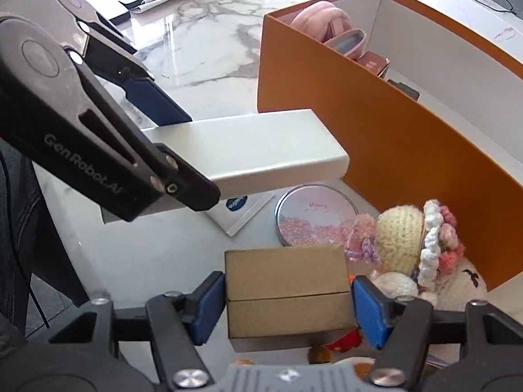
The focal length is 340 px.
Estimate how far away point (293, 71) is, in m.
0.271
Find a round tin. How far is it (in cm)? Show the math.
Location: (312, 214)
Edge pixels: (275, 215), (357, 213)
Apparent span = sqrt((357 - 275)**2 + (215 - 213)**2) = 82 px
Physical span ~ 6.9 cm
Distance from the camera = focal length * physical span / apparent span = 340 * 6.9 / 82 = 28.6 cm
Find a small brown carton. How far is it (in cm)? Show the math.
Location: (287, 297)
Edge pixels: (227, 301), (350, 293)
Apparent span = sqrt((350 - 227)**2 + (301 - 293)**2) = 123 px
Physical span ~ 5.2 cm
Distance from the camera = focal length * physical span / apparent span = 340 * 5.2 / 123 = 14.4 cm
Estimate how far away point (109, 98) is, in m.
0.113
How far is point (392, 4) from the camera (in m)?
0.362
